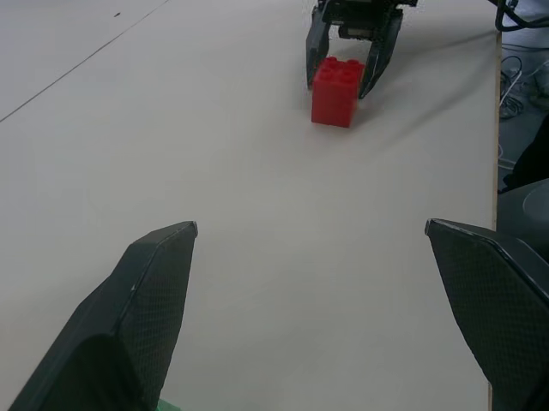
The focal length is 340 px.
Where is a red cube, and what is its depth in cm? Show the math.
Location: (335, 90)
Edges: (331, 125), (340, 61)
Size in pixels = √((340 − 331)² + (125 − 61)²) = 65 px
Actual size ≈ 4.8 cm
Depth = focal length × actual size / size in pixels = 340 × 4.8 / 65 = 25.1 cm
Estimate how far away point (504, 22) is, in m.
0.34
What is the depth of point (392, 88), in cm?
27.2
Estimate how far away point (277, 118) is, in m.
0.26
